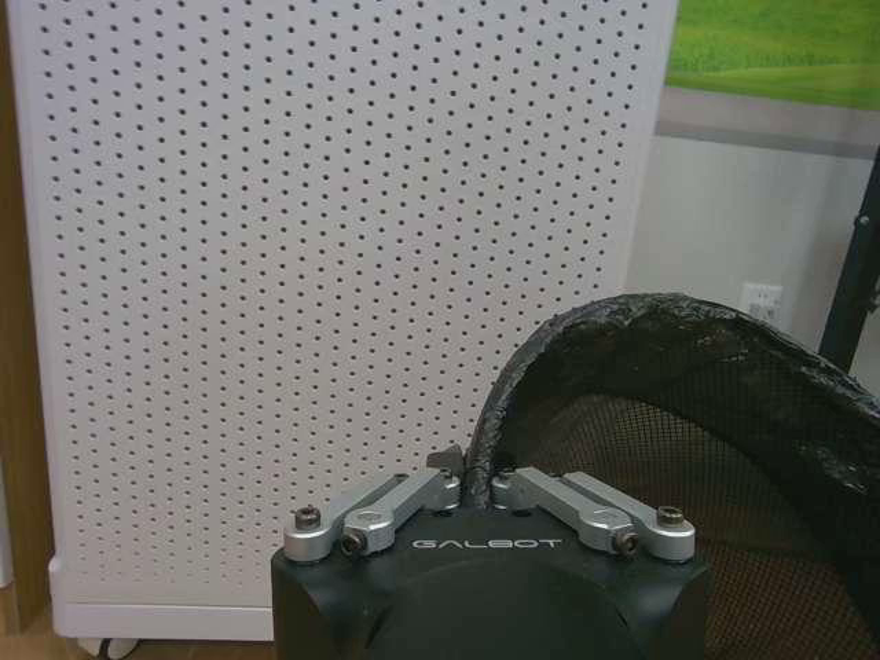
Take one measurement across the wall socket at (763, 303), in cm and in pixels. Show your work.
Real size ~ 8.0 cm
Opposite edges: (740, 301), (779, 306)
Size in pixels = sqrt((779 - 740)**2 + (306 - 301)**2) = 39 px
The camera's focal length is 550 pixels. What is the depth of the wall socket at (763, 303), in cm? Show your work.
Distance = focal length * real size / size in pixels = 550 * 8.0 / 39 = 112.8 cm
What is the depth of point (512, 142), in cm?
47.6
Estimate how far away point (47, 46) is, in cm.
42.8
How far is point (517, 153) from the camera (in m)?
0.479
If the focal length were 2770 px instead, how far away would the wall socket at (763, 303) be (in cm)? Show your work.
Distance = focal length * real size / size in pixels = 2770 * 8.0 / 39 = 568.2 cm
